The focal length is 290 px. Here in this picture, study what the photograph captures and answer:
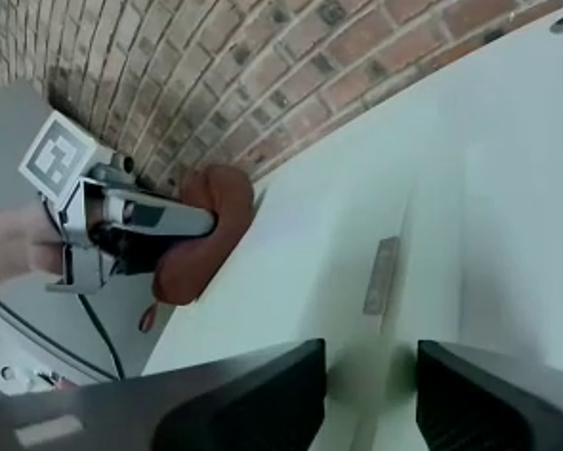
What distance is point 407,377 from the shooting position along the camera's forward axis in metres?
0.098

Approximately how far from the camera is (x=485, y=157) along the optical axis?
0.610 feet

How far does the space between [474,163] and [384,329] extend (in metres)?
0.170

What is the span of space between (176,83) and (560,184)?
2.352 ft

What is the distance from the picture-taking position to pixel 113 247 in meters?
0.300

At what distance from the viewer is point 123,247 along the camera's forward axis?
0.317m

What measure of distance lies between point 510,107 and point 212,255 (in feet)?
1.057

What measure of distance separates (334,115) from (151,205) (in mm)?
384

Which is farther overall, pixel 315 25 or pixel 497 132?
pixel 315 25

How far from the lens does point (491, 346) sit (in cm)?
11.1

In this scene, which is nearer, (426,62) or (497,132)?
(497,132)

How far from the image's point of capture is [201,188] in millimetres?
296

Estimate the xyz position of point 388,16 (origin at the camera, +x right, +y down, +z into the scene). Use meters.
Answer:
(0.140, -0.313, 0.346)

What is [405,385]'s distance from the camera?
0.097 metres

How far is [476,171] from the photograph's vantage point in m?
0.187

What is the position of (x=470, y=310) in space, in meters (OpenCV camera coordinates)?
(0.100, 0.050, 0.132)

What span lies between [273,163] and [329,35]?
0.339m

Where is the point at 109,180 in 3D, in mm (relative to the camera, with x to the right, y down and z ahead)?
(-168, -40, 277)

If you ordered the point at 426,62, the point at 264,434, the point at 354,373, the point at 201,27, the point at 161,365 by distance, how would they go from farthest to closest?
the point at 201,27, the point at 161,365, the point at 426,62, the point at 354,373, the point at 264,434

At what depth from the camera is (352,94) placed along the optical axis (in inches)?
18.65

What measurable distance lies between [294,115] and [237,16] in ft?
0.704

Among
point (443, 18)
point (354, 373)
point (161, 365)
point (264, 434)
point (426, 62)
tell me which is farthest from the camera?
point (161, 365)

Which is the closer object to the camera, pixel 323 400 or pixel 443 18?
pixel 323 400
